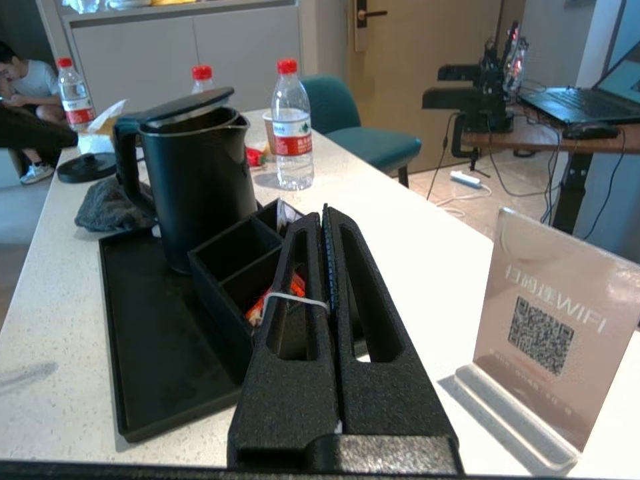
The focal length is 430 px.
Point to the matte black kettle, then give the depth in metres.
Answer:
(198, 173), 0.484 metres

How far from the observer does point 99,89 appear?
194.8 centimetres

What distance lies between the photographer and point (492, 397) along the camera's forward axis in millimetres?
347

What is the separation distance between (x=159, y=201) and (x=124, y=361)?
0.193 metres

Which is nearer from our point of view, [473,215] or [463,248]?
[463,248]

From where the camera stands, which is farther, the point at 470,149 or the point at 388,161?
the point at 388,161

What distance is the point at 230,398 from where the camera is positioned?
1.184 feet

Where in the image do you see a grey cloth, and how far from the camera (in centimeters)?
(109, 203), 64.0 centimeters

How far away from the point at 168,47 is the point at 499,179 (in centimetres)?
196.9

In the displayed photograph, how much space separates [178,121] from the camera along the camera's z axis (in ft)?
1.566

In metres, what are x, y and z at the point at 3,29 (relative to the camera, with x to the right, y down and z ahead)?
(-2.278, -1.512, 2.902)

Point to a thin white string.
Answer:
(291, 297)

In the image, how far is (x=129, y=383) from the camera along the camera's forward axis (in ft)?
1.255

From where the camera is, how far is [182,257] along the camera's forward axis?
52.6 centimetres

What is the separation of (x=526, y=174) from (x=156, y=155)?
8.620 ft

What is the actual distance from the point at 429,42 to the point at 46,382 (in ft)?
9.230

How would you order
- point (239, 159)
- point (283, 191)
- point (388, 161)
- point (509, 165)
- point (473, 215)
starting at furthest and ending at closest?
point (509, 165)
point (473, 215)
point (388, 161)
point (283, 191)
point (239, 159)

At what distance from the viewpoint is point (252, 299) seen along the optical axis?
436mm

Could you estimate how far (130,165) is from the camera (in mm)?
541

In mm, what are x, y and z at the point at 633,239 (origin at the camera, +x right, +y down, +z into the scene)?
(1091, -1, 1587)
